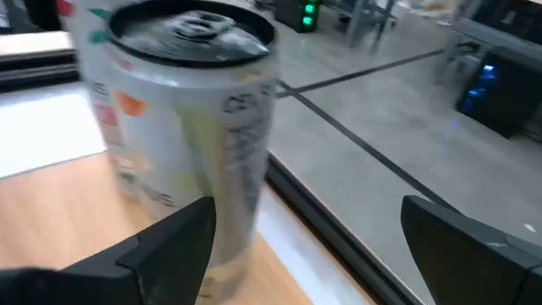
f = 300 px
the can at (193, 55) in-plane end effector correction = 4 centimetres to the left, 5 centimetres up
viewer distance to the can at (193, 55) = 9 centimetres
